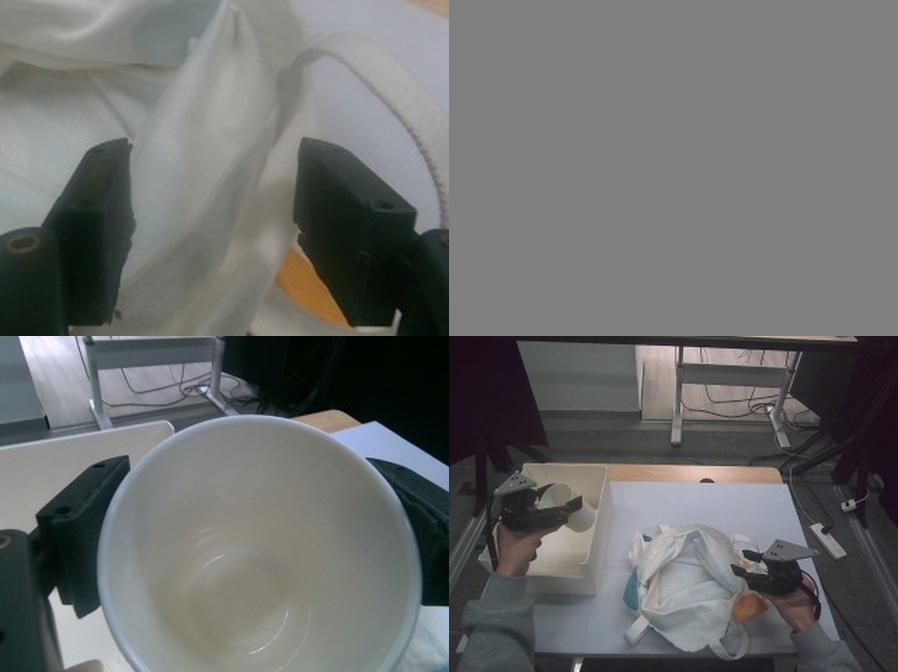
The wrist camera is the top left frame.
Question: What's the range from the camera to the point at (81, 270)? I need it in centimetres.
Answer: 7.2 cm

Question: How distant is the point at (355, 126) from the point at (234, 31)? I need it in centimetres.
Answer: 12.7 cm

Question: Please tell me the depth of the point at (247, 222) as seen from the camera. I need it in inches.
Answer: 4.4 in

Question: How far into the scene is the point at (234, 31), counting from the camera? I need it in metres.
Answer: 0.188 m

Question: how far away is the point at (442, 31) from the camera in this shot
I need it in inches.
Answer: 14.3 in

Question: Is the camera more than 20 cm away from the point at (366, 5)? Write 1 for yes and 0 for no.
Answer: 1

